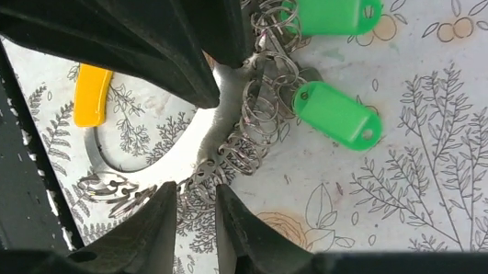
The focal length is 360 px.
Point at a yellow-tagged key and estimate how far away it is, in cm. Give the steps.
Location: (93, 84)
Edge pixels: (75, 94), (106, 99)
Apparent size = √((106 - 75)² + (99 - 94)²) = 31 px
Real size ≈ 1.7 cm
Distance from the camera = focal length · real size / apparent size = 360 · 1.7 / 31 = 19.7 cm
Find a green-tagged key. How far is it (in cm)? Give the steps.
Location: (323, 107)
Edge pixels: (297, 91), (378, 140)
Apparent size = √((378 - 297)² + (140 - 91)²) = 95 px
Real size ≈ 4.9 cm
Distance from the camera = focal length · real size / apparent size = 360 · 4.9 / 95 = 18.6 cm
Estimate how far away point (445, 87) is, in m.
0.18
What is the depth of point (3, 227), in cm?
22.3
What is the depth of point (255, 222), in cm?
9.9
